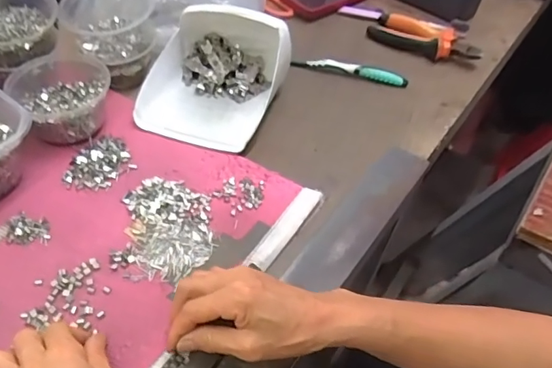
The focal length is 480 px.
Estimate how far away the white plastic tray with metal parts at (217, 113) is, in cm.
57.3
